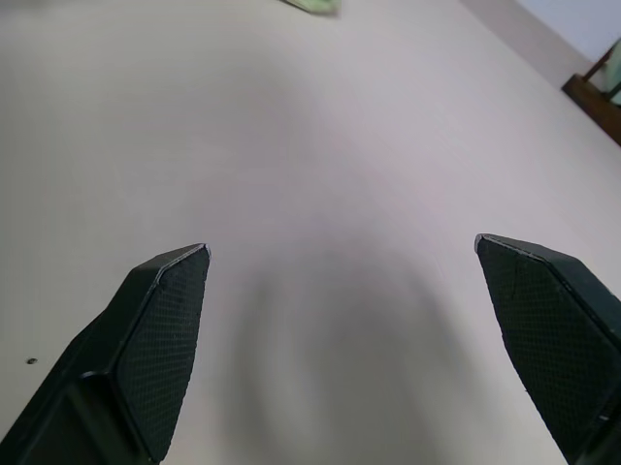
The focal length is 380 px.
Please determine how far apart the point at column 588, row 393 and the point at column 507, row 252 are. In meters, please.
0.034 meters.

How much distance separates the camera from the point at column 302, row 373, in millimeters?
139 millimeters.

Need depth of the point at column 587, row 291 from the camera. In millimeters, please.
66 millimeters.

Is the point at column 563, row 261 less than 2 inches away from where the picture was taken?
No.

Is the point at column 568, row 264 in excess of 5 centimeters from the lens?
Yes.

